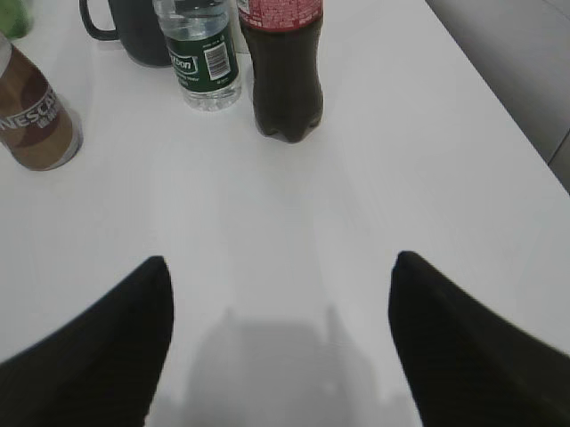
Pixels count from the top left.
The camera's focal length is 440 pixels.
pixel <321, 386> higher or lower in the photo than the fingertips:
lower
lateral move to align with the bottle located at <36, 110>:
18 centimetres to the left
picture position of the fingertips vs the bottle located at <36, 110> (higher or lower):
lower
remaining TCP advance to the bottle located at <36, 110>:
22 centimetres
